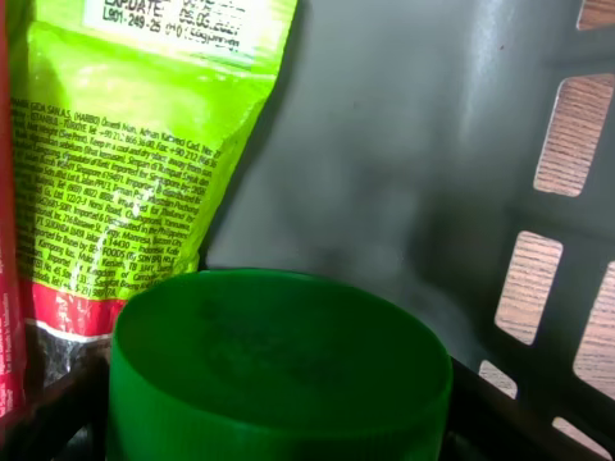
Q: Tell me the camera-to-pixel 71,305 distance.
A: 9.7 cm
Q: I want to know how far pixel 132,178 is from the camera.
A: 9.7 cm
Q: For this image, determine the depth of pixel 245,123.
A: 10.4 cm
